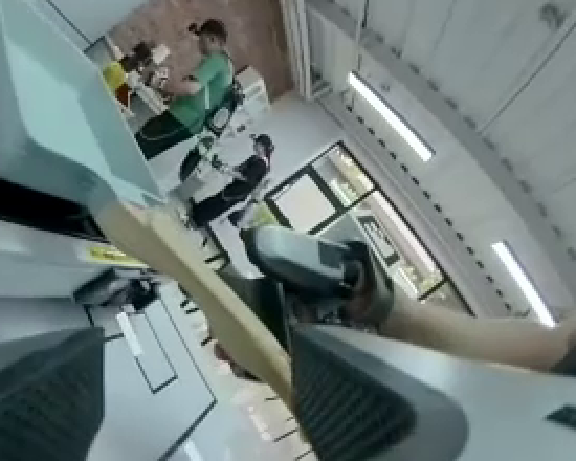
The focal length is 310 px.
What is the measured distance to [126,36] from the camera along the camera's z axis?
205.3cm

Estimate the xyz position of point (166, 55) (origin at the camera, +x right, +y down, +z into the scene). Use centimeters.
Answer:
(-106.0, -161.8, 247.2)

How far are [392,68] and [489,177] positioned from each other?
3.997 feet

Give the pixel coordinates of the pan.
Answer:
[40,97]

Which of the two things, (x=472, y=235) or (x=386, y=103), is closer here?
(x=386, y=103)

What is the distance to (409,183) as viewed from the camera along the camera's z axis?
3942mm

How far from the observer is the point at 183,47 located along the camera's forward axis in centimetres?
261.4

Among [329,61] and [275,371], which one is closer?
[275,371]

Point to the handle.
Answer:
[197,271]

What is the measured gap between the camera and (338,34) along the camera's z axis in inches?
119.80

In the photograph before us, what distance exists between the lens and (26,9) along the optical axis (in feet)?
0.51

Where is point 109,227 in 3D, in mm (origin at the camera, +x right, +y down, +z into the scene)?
(-93, 1, 149)

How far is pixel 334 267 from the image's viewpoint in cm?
21.2

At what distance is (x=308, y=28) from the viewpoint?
10.646 ft

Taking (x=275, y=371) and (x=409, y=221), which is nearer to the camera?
(x=275, y=371)

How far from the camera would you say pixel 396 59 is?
2645mm

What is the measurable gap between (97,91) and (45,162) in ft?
0.67

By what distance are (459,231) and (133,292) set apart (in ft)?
13.50

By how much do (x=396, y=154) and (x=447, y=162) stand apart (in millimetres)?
882
